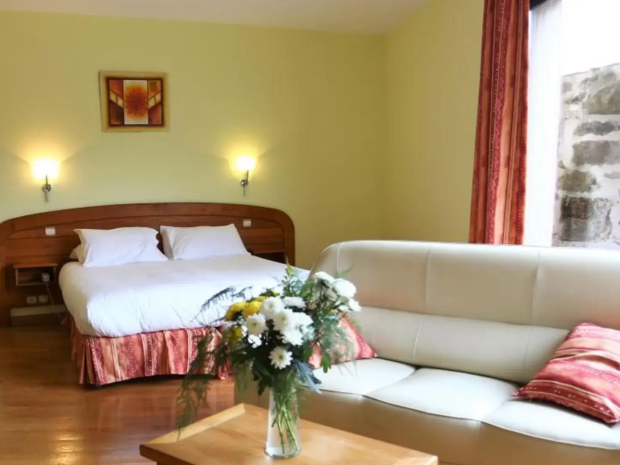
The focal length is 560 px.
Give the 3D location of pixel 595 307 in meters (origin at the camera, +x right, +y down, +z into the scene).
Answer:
(1.13, 0.31, 2.33)

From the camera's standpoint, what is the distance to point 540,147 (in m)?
3.38

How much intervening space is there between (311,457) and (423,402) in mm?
634

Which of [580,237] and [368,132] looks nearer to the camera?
[580,237]

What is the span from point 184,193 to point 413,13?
250 cm

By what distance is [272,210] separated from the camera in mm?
5401

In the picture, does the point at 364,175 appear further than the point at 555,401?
Yes

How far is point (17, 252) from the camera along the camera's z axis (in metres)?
4.65

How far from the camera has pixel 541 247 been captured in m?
2.56

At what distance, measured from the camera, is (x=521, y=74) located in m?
3.37

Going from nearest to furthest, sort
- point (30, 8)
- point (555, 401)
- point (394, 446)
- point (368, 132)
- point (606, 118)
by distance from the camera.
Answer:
1. point (394, 446)
2. point (555, 401)
3. point (606, 118)
4. point (30, 8)
5. point (368, 132)

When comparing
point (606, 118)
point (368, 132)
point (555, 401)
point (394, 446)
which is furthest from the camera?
point (368, 132)

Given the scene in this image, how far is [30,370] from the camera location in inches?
138

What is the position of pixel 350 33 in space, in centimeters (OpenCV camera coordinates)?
(35, -185, 553)

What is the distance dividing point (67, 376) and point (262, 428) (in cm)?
222

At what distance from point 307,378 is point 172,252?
3502 millimetres

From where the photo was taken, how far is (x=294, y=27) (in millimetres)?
5359

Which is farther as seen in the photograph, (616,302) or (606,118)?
(606,118)

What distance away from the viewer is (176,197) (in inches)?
202

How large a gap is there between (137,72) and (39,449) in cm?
347

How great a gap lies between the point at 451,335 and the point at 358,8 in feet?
10.7

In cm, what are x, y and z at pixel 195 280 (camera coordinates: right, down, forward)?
(-76, 32, 362)

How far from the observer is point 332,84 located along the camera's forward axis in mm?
5529
